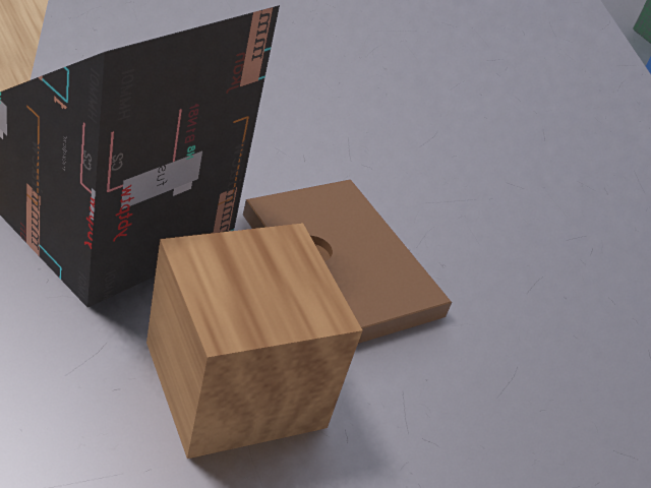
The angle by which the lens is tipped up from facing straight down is 50°.
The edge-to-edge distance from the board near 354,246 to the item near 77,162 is 13 mm.
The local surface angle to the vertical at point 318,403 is 0°.
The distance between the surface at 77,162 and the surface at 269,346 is 102 mm.
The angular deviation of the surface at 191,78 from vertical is 0°.
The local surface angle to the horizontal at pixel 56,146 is 90°.
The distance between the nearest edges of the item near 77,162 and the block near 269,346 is 29 mm.
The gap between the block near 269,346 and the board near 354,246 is 17 mm.
